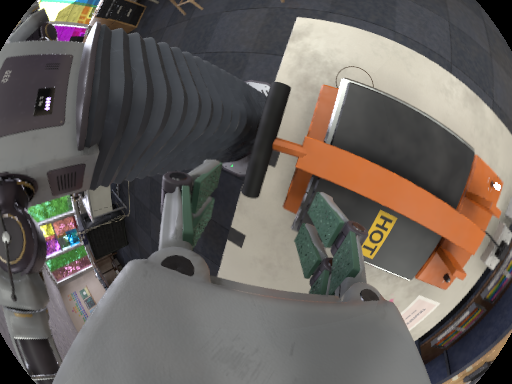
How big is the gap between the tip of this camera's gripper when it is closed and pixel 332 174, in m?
0.11

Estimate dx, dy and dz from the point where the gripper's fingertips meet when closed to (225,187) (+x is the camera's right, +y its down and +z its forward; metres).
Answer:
(-0.258, -0.053, 1.321)

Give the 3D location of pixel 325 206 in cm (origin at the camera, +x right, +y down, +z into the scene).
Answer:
(4.7, 1.0, 11.3)

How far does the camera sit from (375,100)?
6.29 inches

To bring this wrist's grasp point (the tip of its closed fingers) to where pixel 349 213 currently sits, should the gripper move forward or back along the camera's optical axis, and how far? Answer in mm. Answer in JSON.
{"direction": "forward", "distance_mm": 80}

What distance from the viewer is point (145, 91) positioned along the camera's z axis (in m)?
0.22

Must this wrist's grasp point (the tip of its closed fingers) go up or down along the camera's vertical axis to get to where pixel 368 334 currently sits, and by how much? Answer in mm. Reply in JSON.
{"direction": "down", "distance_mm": 18}

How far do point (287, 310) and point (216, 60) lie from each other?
5.554ft

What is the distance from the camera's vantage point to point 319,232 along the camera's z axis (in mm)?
112

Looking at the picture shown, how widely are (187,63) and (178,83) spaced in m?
0.14

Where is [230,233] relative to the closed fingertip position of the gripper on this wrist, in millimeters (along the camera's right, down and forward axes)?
(-76, 101, 353)

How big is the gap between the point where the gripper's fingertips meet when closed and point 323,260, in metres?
0.06

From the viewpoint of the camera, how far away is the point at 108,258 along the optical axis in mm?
3852

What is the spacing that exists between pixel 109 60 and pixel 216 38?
1.54 meters

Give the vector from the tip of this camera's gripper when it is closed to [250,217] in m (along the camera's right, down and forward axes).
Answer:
(-0.018, 0.048, 0.311)

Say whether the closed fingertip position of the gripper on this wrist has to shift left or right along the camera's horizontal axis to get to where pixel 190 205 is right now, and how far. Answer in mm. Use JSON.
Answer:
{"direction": "left", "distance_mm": 29}

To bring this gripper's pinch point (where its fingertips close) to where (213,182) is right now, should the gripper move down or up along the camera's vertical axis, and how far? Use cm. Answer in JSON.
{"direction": "up", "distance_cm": 2.2}

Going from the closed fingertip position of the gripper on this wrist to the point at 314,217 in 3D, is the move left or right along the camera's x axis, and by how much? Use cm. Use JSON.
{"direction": "right", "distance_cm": 4.0}

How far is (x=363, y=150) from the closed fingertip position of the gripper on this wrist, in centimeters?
15.3

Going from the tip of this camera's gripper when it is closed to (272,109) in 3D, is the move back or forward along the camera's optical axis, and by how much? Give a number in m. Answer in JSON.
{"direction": "forward", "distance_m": 0.047}
